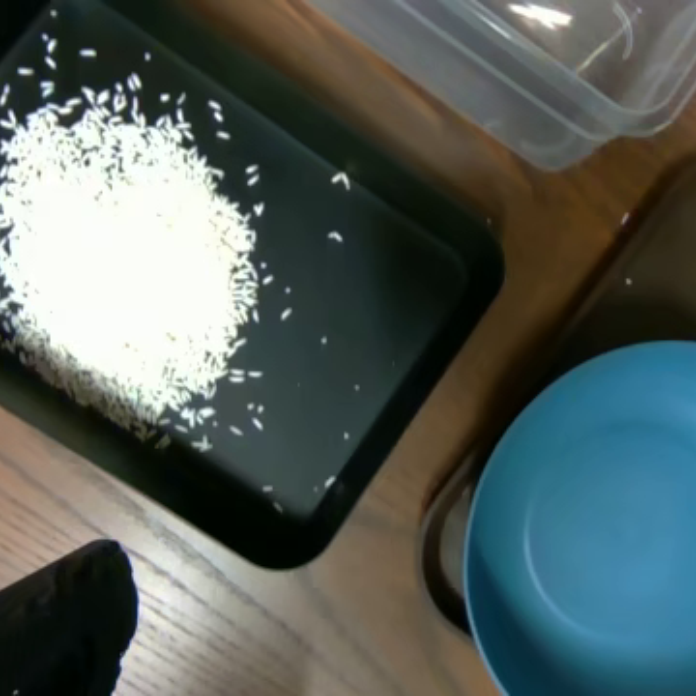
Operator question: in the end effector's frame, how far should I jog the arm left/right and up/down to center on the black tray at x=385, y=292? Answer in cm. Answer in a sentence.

In the gripper's own frame, pointing the fingers straight at the black tray at x=385, y=292 calls for a shift of 2.0 centimeters to the left and 4.4 centimeters down.

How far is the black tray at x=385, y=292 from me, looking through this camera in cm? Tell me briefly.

Roughly 32.5 centimeters from the viewpoint.

